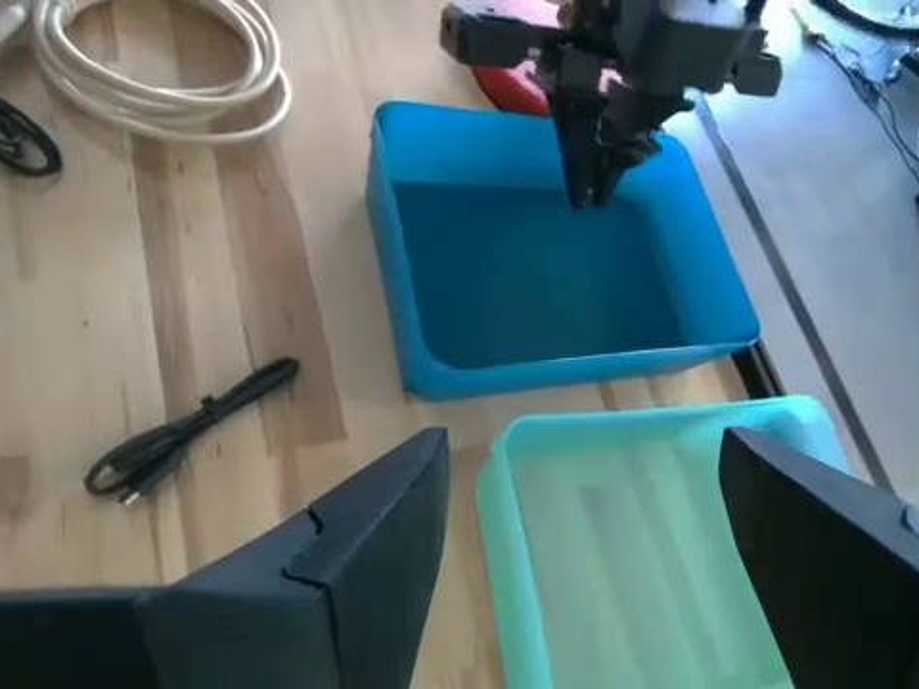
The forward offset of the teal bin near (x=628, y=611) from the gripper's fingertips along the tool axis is 207 millimetres.
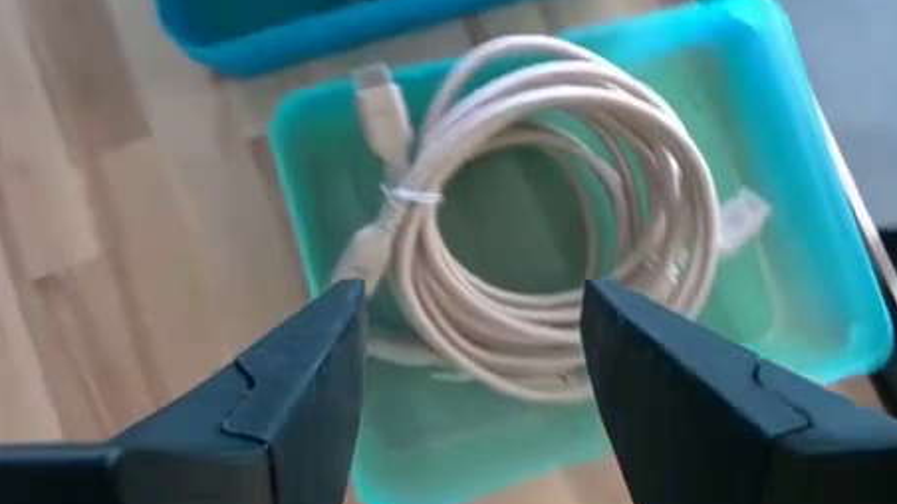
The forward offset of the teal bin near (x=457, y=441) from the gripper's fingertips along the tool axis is 170 millimetres.
